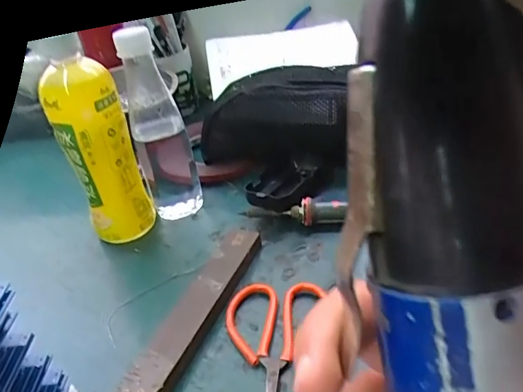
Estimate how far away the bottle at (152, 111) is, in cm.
46.7
